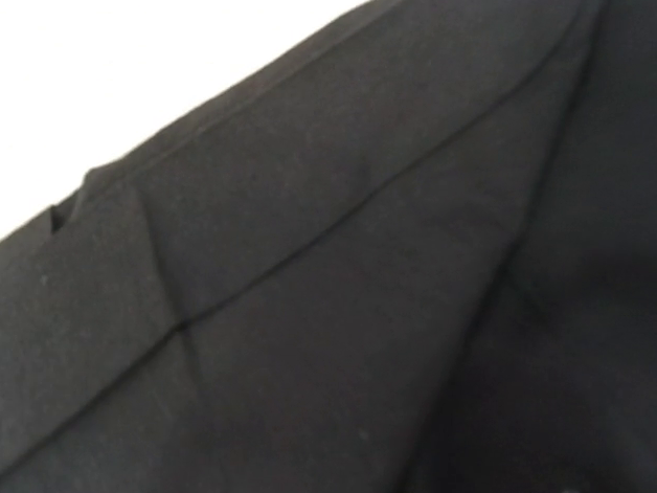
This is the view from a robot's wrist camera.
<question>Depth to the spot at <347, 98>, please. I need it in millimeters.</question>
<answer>about 144 mm</answer>
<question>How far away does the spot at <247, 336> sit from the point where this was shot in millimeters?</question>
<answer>about 130 mm</answer>
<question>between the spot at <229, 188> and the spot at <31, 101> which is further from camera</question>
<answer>the spot at <31, 101></answer>
